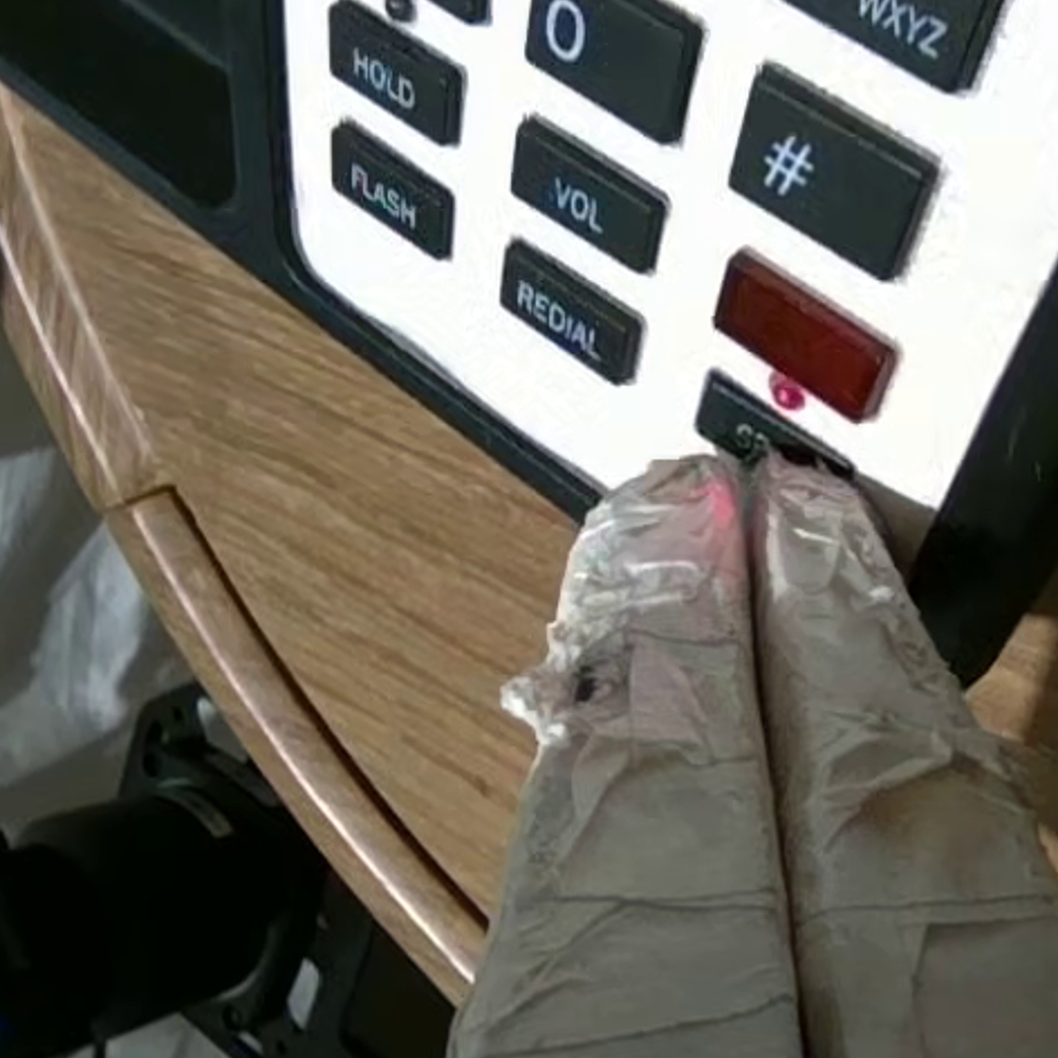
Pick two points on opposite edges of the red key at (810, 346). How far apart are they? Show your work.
Actual span ≈ 1.4 cm
Opposite edges: (722, 288), (883, 393)
Apparent span = √((883 - 722)² + (393 - 288)²) = 192 px
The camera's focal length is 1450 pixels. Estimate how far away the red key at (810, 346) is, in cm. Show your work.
Distance from the camera = focal length × actual span / apparent span = 1450 × 1.4 / 192 = 10.6 cm
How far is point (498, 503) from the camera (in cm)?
18.6
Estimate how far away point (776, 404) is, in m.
0.107
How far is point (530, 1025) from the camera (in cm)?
7.6
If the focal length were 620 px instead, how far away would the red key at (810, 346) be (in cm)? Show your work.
Distance from the camera = focal length × actual span / apparent span = 620 × 1.4 / 192 = 4.5 cm
